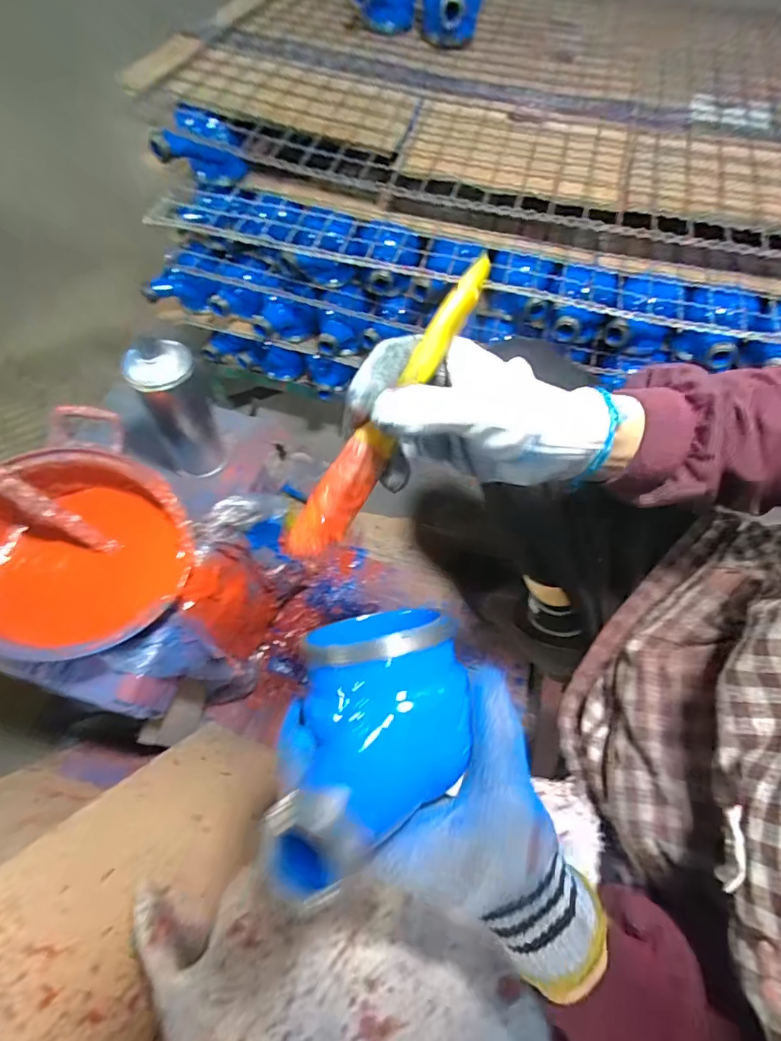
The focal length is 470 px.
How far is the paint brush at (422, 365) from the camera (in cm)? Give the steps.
Edge pixels: (489, 260), (294, 558)
Physical span across the view ≈ 18.6 cm
Span in the image = √((489 − 294)² + (558 − 260)²) = 356 px
Depth = focal length × physical span / span in the image = 470 × 18.6 / 356 = 24.6 cm
